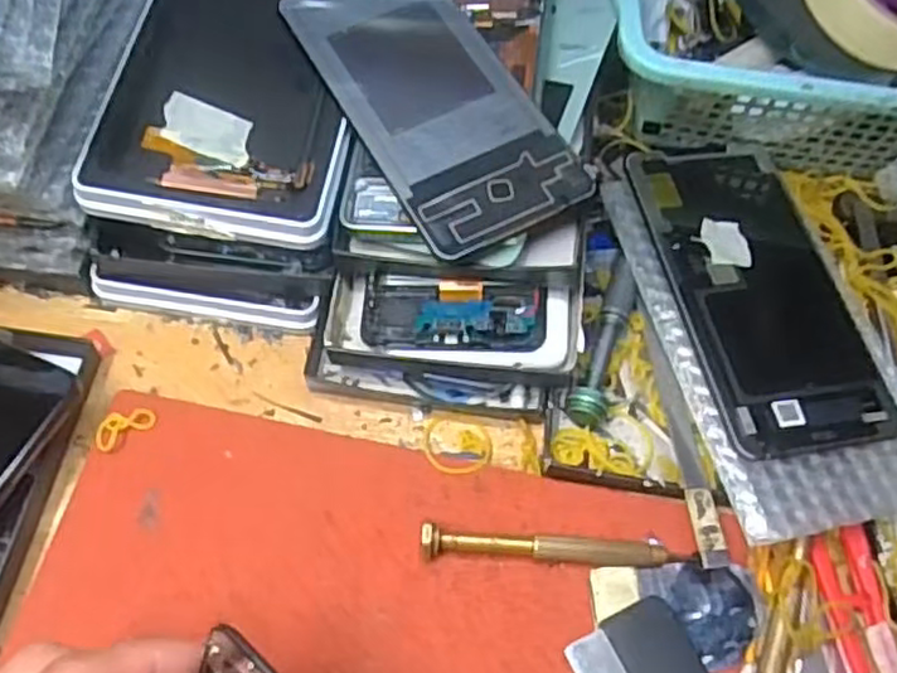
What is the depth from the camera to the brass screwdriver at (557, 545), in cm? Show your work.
Edge pixels: (420, 542), (691, 555)
Actual size across the line of sight: about 9.9 cm
Apparent size = sqrt((691 - 420)^2 + (555 - 542)^2) = 271 px
Focal length: about 840 px
Depth = focal length * actual size / apparent size = 840 * 9.9 / 271 = 30.7 cm
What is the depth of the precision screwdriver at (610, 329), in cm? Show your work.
Edge pixels: (626, 261), (579, 426)
Actual size across the line of sight: about 7.1 cm
Apparent size = sqrt((626 - 579)^2 + (426 - 261)^2) = 172 px
Depth = focal length * actual size / apparent size = 840 * 7.1 / 172 = 34.7 cm
